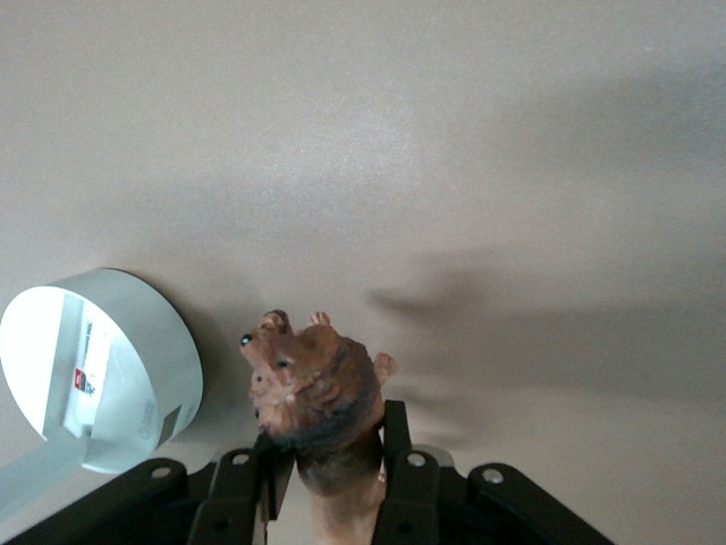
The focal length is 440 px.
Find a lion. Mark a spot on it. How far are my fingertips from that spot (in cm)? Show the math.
Where the fingertips would meet: pixel (338, 443), depth ≈ 16.4 cm
Lion: pixel (319, 397), depth ≈ 11.3 cm
Ahead = object depth - fingertip depth = 11.3 - 16.4 = -5.1 cm
Right of the fingertips ≈ -0.2 cm
Down from the fingertips ≈ -3.1 cm
Total distance = √(ahead² + right² + down²) = √((-5.1)² + (-0.2)² + (-3.1)²) = 6.0 cm
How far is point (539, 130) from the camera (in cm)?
16.9
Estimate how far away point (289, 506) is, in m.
0.270
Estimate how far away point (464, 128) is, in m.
0.178
